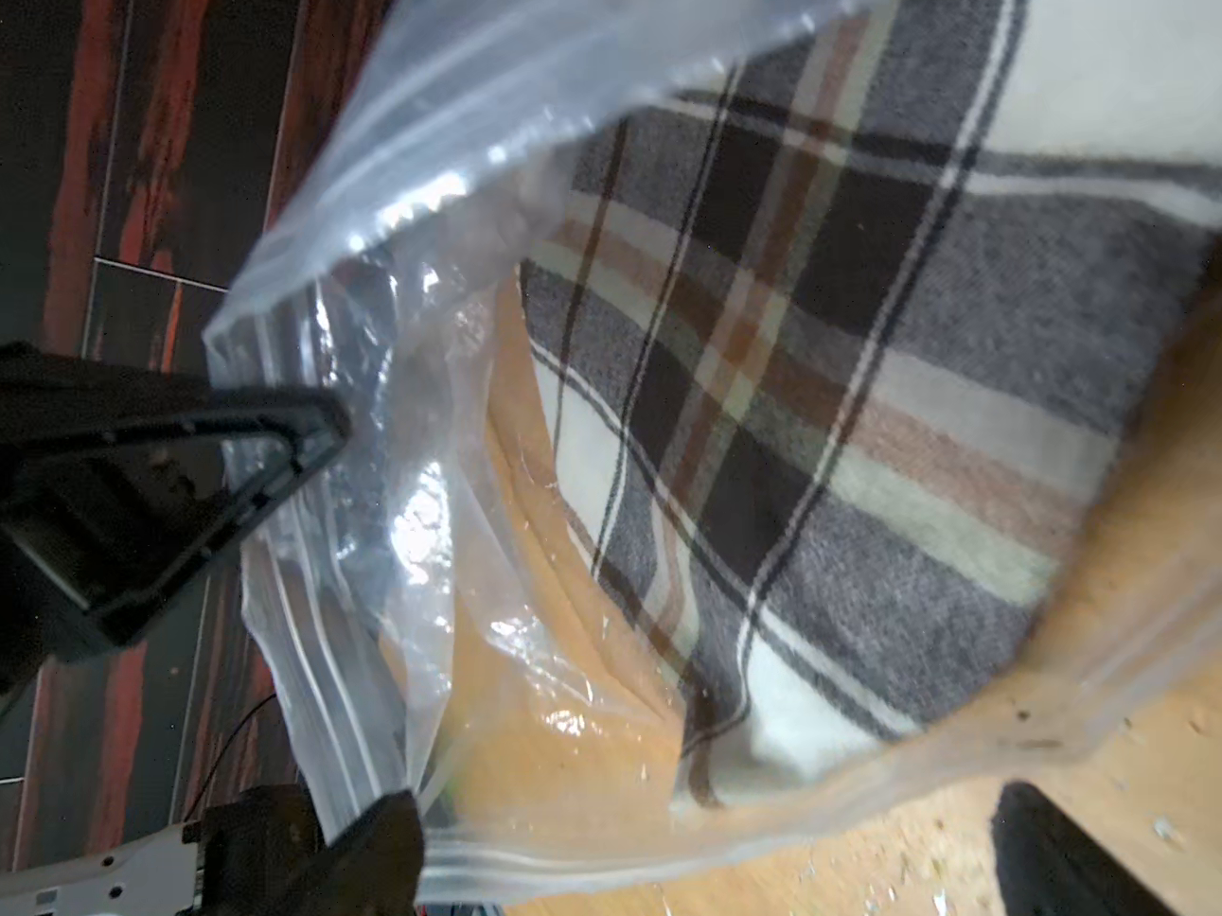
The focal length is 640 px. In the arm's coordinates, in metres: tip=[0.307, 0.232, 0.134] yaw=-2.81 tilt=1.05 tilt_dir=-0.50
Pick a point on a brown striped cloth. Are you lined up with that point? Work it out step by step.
Brown striped cloth: at (864, 279)
Going straight down, the gripper lands at: (1034, 737)
Gap right in the image ≈ -0.017 m
Gap up in the image ≈ 0.120 m
Image right, in the arm's axes = (cos(yaw), sin(yaw)) = (cos(-2.81), sin(-2.81)) = (-0.946, -0.326)
Image up, in the arm's axes = (-sin(yaw), cos(yaw)) = (0.326, -0.946)
Move = gap right * image right + gap up * image up = -0.017 * (-0.946, -0.326) + 0.120 * (0.326, -0.946) = (0.055, -0.108) m
Goal = tip + move = (0.307, 0.232) + (0.055, -0.108) = (0.362, 0.124) m
Distance to move = sqrt(0.055^2 + (-0.108)^2) = 0.121 m
Lined up (within 0.02 m)? 0.121 >= 0.02, so no
